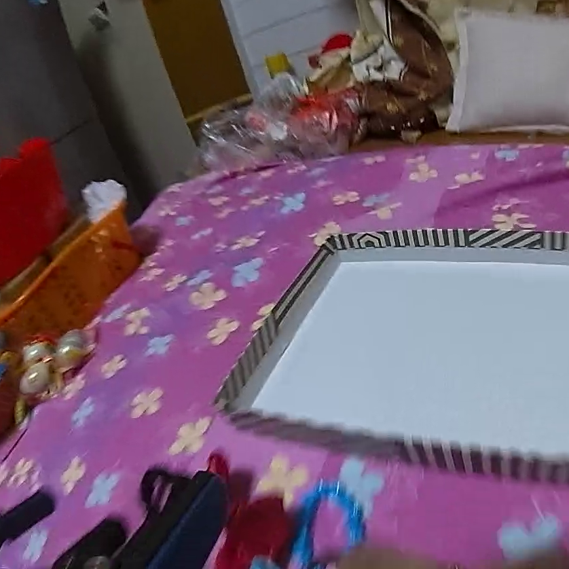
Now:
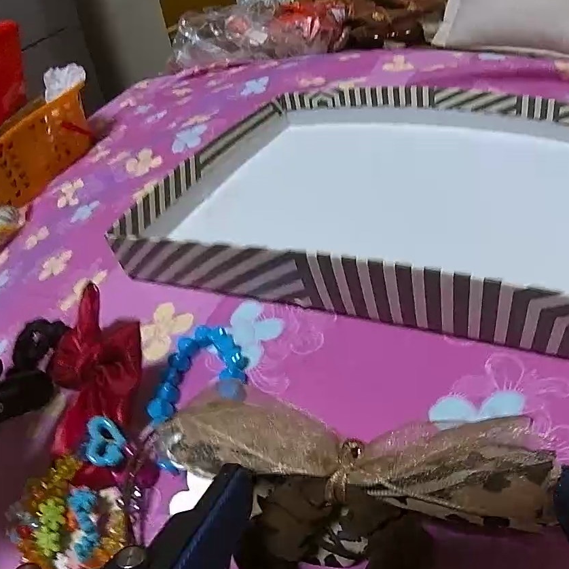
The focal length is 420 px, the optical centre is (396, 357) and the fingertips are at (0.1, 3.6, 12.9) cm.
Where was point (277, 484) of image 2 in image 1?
out of view
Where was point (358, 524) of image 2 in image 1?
out of view
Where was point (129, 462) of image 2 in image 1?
out of view
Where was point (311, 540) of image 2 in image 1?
out of view
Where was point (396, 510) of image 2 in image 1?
out of view
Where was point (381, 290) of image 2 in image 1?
[459, 461]
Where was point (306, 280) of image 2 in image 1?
[402, 452]
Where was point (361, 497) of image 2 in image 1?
out of view
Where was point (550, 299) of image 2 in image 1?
out of view
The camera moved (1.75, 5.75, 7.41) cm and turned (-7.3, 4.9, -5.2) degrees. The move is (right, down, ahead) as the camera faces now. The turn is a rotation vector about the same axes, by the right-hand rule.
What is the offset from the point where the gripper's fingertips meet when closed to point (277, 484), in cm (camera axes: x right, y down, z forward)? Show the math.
Match in image 1: out of view, so can't triangulate
Estimated depth ≈ 11.9 cm
Right of the camera ≈ -3.6 cm
Down from the camera ≈ 3.8 cm
Offset = (right, down, depth) − fingertips = (-3.6, 3.8, 11.9) − (0.1, 3.6, 12.9) = (-3.7, 0.2, -1.0) cm
Between the fingers? maybe
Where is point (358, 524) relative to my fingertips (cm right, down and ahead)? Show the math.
Match in image 1: out of view, so can't triangulate
Estimated depth ≈ 11.4 cm
Right of the camera ≈ -1.1 cm
Down from the camera ≈ 4.8 cm
Offset = (right, down, depth) − fingertips = (-1.1, 4.8, 11.4) − (0.1, 3.6, 12.9) = (-1.2, 1.2, -1.5) cm
Between the fingers? yes
